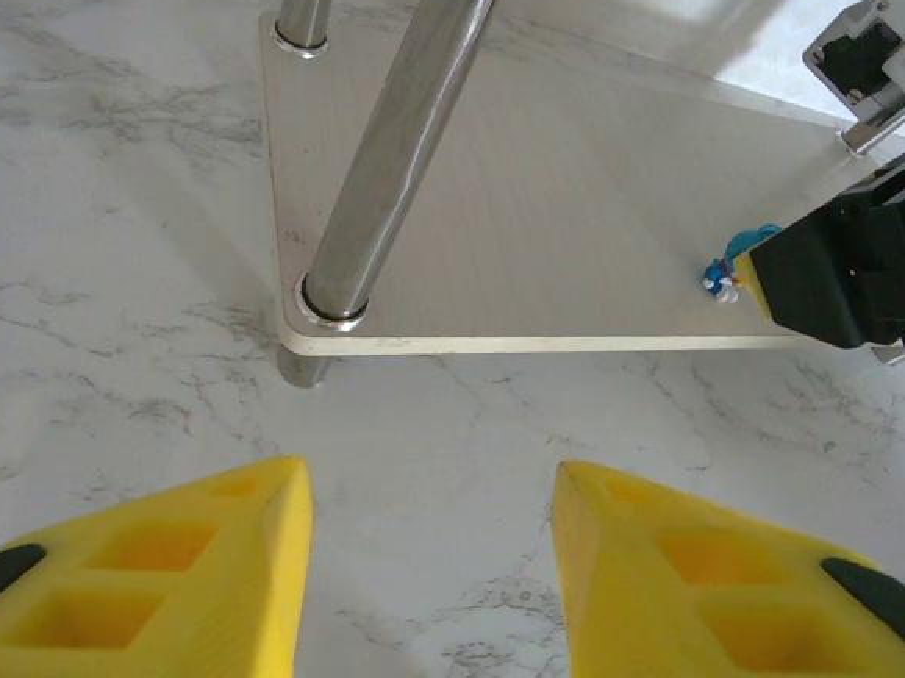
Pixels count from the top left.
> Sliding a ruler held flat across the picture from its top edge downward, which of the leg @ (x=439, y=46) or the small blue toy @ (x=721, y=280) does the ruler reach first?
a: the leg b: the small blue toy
a
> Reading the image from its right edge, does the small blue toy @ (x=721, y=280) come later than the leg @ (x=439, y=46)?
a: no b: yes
a
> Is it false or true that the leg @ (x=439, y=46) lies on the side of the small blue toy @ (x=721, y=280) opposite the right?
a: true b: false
a
